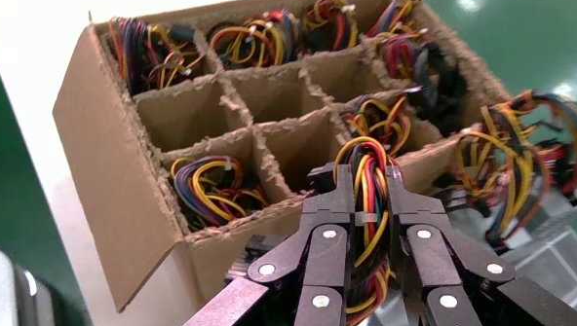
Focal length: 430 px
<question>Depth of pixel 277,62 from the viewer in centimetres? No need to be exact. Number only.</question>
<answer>48</answer>
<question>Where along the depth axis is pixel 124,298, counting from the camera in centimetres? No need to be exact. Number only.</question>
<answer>39</answer>
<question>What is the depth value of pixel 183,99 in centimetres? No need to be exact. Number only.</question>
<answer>45</answer>
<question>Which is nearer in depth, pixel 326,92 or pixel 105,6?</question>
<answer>pixel 326,92</answer>
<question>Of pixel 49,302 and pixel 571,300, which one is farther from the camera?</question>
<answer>pixel 49,302</answer>
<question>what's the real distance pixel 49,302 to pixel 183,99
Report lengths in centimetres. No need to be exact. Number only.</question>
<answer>98</answer>
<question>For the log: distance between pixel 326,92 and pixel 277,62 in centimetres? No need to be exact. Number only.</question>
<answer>9</answer>
